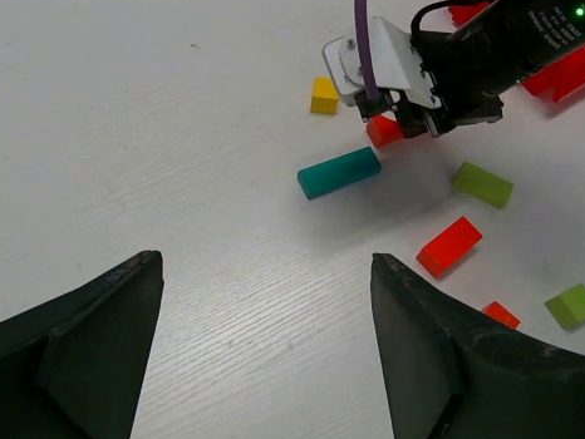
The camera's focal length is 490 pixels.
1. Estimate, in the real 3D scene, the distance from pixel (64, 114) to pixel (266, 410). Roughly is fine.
13 inches
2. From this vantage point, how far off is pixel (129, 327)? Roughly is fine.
5 inches
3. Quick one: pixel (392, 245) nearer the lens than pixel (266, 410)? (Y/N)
N
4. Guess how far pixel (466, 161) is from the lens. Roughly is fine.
19 inches
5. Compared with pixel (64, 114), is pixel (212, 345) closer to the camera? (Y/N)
Y
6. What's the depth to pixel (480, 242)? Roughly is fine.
18 inches
